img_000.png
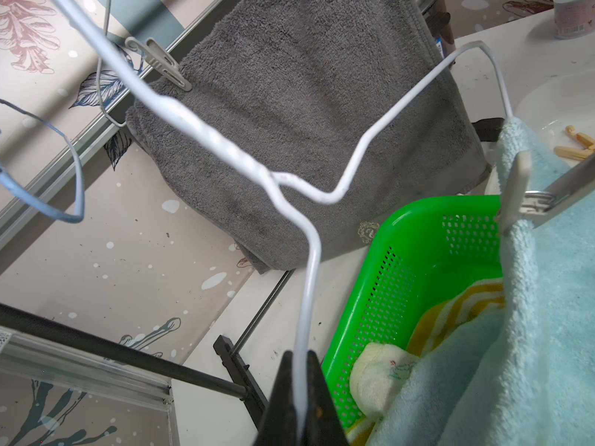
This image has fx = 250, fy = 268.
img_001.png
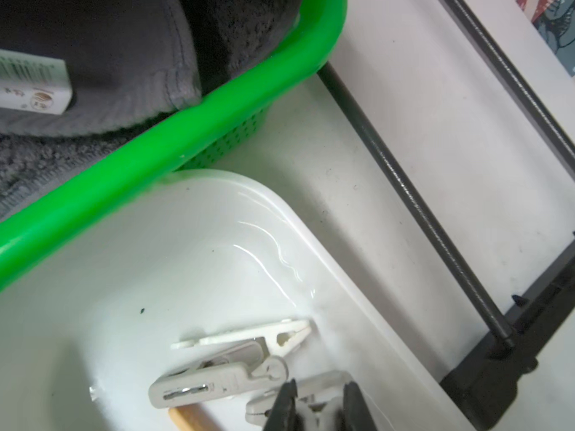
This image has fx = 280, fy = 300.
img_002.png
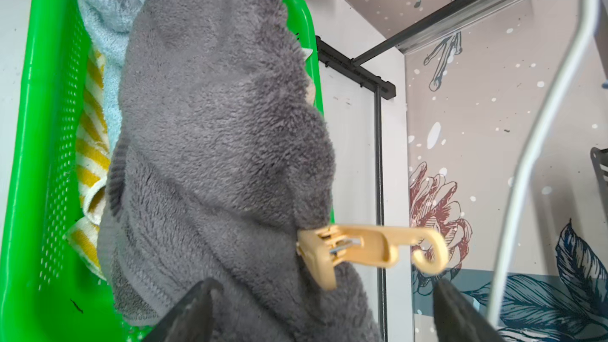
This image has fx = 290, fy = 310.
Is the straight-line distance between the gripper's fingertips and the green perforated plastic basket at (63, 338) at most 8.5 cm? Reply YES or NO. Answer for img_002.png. NO
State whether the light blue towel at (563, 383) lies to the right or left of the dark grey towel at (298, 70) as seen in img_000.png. right
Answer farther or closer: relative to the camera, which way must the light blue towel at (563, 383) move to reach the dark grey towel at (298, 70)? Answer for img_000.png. farther
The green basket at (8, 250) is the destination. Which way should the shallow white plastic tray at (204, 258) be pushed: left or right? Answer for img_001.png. left
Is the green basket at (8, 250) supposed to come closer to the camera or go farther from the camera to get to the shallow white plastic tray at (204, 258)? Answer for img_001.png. farther
